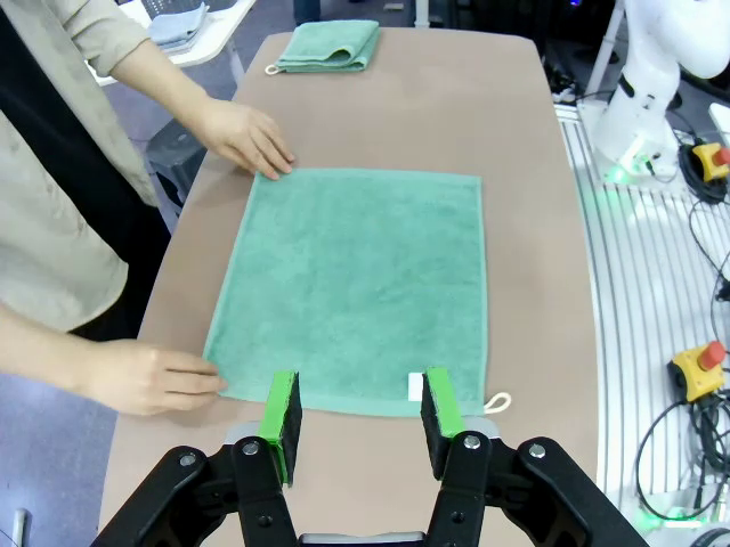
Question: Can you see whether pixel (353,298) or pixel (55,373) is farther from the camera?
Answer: pixel (353,298)

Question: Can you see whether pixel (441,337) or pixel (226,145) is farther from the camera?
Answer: pixel (226,145)

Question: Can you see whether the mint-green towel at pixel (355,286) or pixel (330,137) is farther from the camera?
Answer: pixel (330,137)

